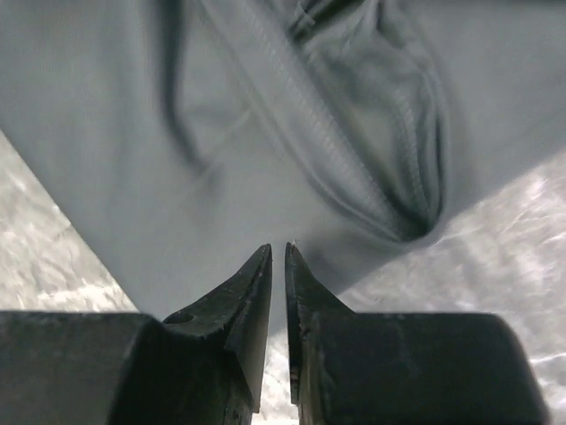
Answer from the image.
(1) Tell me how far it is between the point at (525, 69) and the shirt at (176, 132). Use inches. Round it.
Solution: Roughly 6 in.
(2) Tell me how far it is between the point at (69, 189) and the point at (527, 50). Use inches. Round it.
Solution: Roughly 9 in.
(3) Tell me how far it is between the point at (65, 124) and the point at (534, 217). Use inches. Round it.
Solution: Roughly 9 in.
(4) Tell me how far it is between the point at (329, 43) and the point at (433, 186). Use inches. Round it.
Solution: Roughly 3 in.
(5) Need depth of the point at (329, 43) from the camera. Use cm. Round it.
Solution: Roughly 15 cm.
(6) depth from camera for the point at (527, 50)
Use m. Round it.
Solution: Roughly 0.14 m.
